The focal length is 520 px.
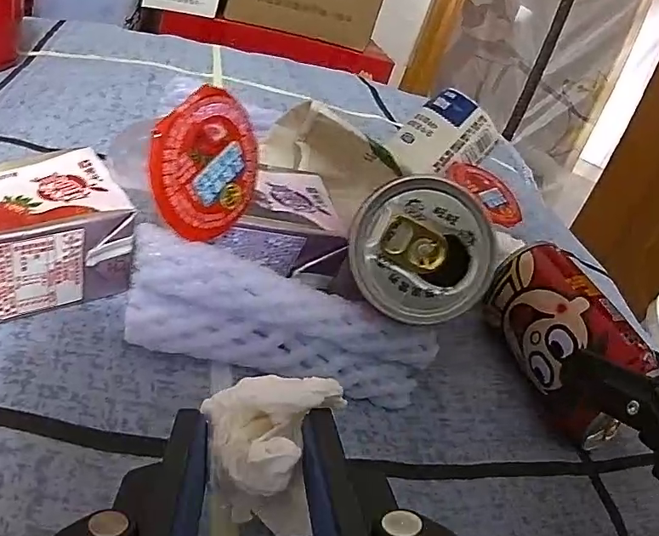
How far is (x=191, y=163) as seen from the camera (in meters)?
0.151

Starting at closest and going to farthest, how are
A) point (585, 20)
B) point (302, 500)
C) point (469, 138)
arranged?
1. point (302, 500)
2. point (469, 138)
3. point (585, 20)

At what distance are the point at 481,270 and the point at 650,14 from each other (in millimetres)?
1597

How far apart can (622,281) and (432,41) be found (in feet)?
2.766

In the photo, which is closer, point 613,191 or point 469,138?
point 469,138

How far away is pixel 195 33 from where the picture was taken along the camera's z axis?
29.63 inches

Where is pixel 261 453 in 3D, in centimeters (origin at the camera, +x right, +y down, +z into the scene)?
(-1.5, 4.3, 11.5)

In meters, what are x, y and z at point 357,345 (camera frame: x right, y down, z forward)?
(0.009, 0.026, 0.172)

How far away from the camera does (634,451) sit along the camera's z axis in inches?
8.34

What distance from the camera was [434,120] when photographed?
0.291m

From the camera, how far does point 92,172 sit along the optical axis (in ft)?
0.590

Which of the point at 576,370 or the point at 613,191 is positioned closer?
the point at 576,370

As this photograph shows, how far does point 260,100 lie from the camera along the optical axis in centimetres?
38.5

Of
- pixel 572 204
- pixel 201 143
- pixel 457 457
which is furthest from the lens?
pixel 572 204

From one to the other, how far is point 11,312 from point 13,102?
0.193 meters

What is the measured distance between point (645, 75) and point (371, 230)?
164.3cm

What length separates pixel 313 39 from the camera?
0.801 meters

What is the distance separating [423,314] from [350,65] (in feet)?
2.480

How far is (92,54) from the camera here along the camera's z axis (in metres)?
0.368

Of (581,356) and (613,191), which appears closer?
(581,356)

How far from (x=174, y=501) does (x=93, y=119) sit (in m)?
0.267

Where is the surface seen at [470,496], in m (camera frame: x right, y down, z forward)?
(0.051, 0.078, 0.165)

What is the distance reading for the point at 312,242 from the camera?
200 millimetres
